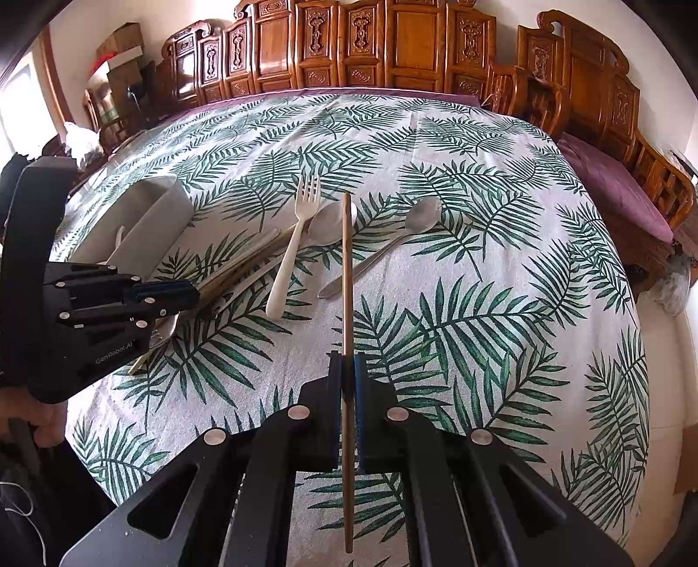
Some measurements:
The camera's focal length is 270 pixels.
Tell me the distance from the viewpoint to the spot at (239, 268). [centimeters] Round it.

23 centimeters

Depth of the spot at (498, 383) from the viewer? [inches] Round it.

6 inches

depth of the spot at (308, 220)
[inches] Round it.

10 inches

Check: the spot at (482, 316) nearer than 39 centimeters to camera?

Yes

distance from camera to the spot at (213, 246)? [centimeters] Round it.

25 centimeters

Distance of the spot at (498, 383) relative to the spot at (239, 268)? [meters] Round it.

0.23 meters

